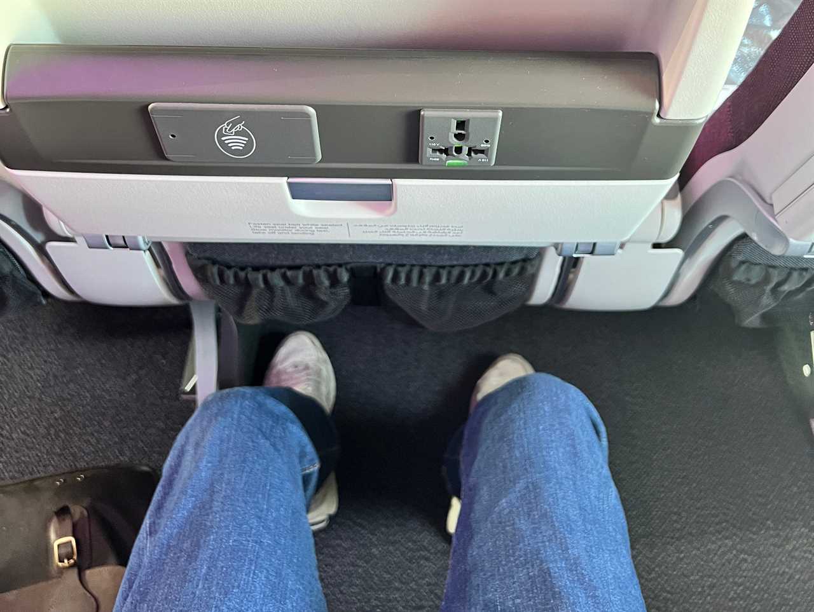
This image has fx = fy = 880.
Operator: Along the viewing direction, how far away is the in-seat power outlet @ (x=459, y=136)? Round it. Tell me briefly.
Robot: I'd estimate 0.59 meters.
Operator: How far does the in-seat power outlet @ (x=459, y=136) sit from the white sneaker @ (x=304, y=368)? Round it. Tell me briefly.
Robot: Estimated: 0.48 meters.
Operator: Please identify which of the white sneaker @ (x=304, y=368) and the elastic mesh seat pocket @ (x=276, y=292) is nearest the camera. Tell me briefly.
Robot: The elastic mesh seat pocket is closer to the camera.
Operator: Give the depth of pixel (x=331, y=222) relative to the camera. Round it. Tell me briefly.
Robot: Close to 0.68 meters.
